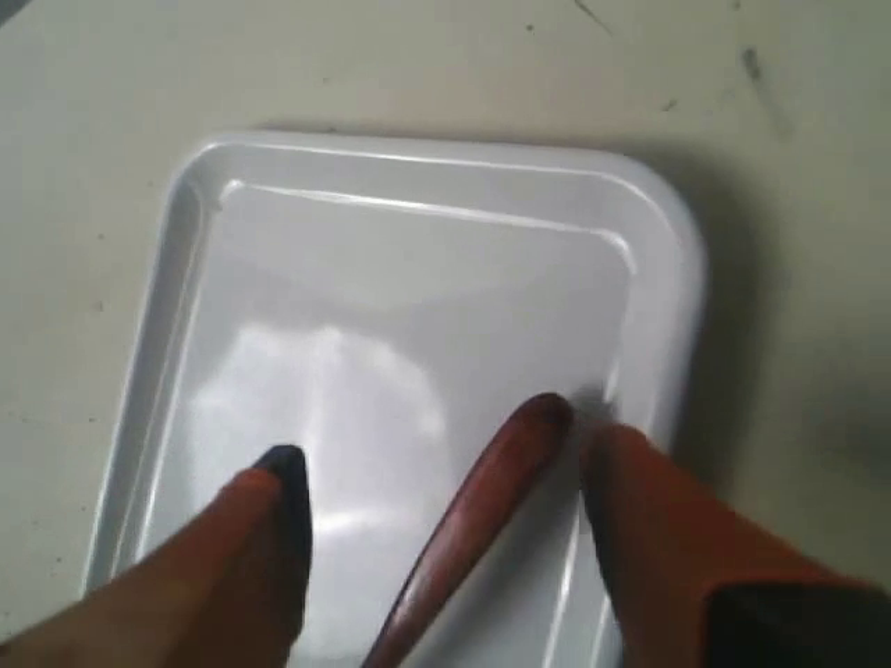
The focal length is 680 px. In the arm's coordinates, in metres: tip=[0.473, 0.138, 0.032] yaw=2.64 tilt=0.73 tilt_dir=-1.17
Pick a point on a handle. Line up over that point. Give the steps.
Handle: pixel (479, 522)
Where the gripper would land: (548, 469)
Gap right in the image: about -0.016 m
Gap up in the image: about -0.013 m
Image right, in the arm's axes = (cos(yaw), sin(yaw)) = (cos(2.64), sin(2.64)) = (-0.877, 0.481)
Image up, in the arm's axes = (-sin(yaw), cos(yaw)) = (-0.481, -0.877)
Move = gap right * image right + gap up * image up = -0.016 * (-0.877, 0.481) + (-0.013) * (-0.481, -0.877) = (0.020, 0.004) m
Target = tip + move = (0.473, 0.138) + (0.020, 0.004) = (0.493, 0.142) m
Distance to move = sqrt(0.020^2 + 0.004^2) = 0.02040 m
Lined up before the move (within 0.02 m)? 0.02040 >= 0.02, so no
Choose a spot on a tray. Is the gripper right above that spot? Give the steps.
Tray: pixel (390, 279)
Where the gripper would land: (548, 469)
Gap right in the image: about -0.055 m
Gap up in the image: about 0.046 m
Image right, in the arm's axes = (cos(yaw), sin(yaw)) = (cos(2.64), sin(2.64)) = (-0.877, 0.481)
Image up, in the arm's axes = (-sin(yaw), cos(yaw)) = (-0.481, -0.877)
Move = gap right * image right + gap up * image up = -0.055 * (-0.877, 0.481) + 0.046 * (-0.481, -0.877) = (0.026, -0.067) m
Target = tip + move = (0.473, 0.138) + (0.026, -0.067) = (0.499, 0.071) m
Distance to move = sqrt(0.026^2 + (-0.067)^2) = 0.072 m
Lined up (within 0.02 m)? 0.072 >= 0.02, so no
